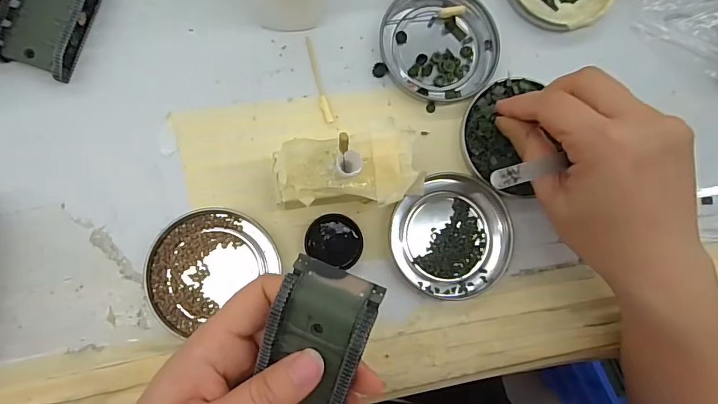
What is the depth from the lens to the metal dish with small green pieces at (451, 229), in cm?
29.0
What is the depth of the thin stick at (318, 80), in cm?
29.0
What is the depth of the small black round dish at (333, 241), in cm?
27.8
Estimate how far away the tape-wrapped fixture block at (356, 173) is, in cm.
26.6
